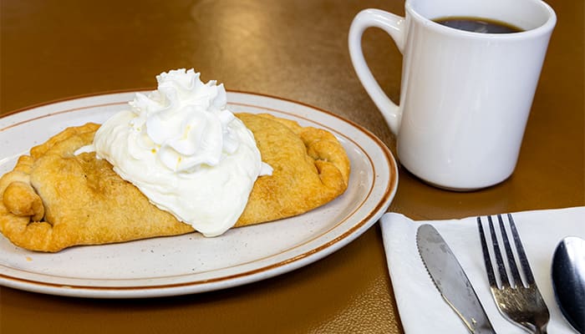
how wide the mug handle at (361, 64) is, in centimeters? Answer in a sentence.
The estimated width of the mug handle at (361, 64) is 2.9 cm.
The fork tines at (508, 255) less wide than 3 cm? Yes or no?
Yes
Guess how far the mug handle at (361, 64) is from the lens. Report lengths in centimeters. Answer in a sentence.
From the viewpoint of this photo, the mug handle at (361, 64) is 56.3 cm away.
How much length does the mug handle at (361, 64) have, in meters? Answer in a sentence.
The true length of the mug handle at (361, 64), not its pixel size, is 0.072 m.
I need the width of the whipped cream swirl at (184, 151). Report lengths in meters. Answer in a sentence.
The physical width of the whipped cream swirl at (184, 151) comes out to 0.076 m.
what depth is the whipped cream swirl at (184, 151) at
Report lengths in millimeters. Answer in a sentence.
The camera is separated from the whipped cream swirl at (184, 151) by 470 mm.
